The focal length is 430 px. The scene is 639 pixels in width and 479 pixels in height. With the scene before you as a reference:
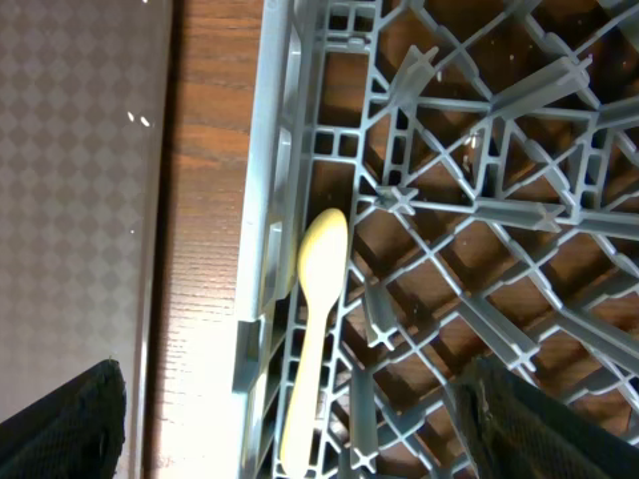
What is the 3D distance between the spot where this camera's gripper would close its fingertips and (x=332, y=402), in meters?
0.190

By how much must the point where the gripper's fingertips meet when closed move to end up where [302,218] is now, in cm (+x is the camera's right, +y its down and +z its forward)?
(-0.2, -4.6, 14.5)

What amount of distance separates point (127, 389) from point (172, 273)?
0.287 feet

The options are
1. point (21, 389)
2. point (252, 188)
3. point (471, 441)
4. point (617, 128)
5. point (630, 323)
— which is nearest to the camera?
point (471, 441)

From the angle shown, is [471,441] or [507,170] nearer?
[471,441]

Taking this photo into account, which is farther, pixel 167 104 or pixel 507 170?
pixel 167 104

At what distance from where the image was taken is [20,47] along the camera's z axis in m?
0.262

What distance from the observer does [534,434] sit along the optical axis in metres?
0.071

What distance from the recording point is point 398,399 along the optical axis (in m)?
0.272

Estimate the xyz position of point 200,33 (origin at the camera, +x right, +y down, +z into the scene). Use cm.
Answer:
(-7.2, -12.5, 25.5)

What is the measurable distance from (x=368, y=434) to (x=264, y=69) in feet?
0.513

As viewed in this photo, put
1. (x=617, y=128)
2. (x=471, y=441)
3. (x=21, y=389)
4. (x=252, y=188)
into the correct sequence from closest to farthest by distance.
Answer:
1. (x=471, y=441)
2. (x=252, y=188)
3. (x=617, y=128)
4. (x=21, y=389)

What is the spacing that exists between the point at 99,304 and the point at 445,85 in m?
0.253

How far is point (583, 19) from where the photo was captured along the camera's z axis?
0.772 feet

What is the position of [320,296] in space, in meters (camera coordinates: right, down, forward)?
(0.000, 0.029, 0.226)

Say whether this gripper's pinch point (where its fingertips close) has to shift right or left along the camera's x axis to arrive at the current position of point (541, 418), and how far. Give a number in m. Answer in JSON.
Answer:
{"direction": "right", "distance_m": 0.042}

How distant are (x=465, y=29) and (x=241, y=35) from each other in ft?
0.415

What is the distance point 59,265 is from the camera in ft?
0.907

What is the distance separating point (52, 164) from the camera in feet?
0.883

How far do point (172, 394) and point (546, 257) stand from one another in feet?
0.786

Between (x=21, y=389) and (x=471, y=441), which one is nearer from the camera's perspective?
(x=471, y=441)

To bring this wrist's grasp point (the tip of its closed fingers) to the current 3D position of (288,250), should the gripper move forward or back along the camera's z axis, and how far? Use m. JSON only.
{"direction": "forward", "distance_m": 0.117}

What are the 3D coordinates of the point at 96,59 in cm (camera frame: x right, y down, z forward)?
(-14.0, -11.4, 26.0)

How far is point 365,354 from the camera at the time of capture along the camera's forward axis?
0.270m

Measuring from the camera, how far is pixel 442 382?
9.84 inches

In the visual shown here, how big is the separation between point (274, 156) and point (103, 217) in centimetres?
16.4

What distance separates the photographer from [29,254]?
0.909 ft
